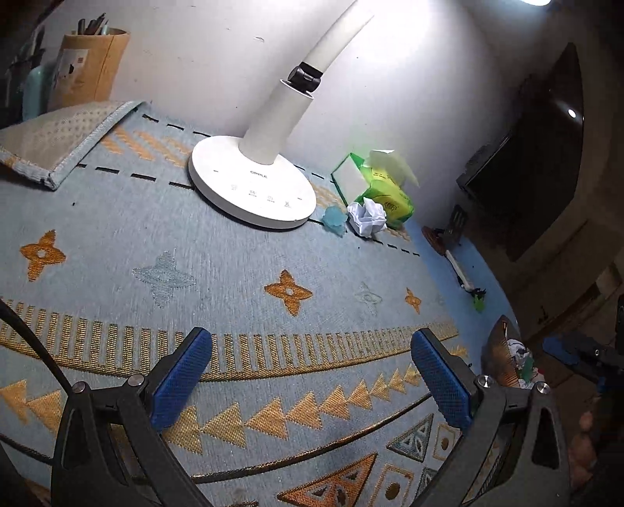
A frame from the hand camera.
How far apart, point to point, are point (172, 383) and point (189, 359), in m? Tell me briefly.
Best guess: 0.017 metres.
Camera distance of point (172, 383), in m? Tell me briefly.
0.070 metres.
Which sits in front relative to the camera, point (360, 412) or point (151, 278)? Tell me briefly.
Going with point (151, 278).
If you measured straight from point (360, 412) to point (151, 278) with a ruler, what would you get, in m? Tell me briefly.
They're about 0.178 metres apart.
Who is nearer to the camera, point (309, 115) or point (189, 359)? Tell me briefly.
It looks like point (189, 359) is nearer.
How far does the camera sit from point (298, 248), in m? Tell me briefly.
Point (298, 248) sits about 0.236 metres away.
